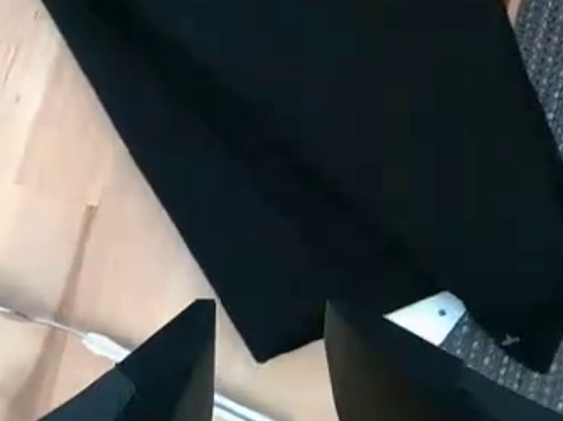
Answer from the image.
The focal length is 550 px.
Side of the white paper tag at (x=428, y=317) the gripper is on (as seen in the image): left
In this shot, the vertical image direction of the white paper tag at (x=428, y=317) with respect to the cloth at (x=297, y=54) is down.
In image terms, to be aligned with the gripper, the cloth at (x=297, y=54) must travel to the left.
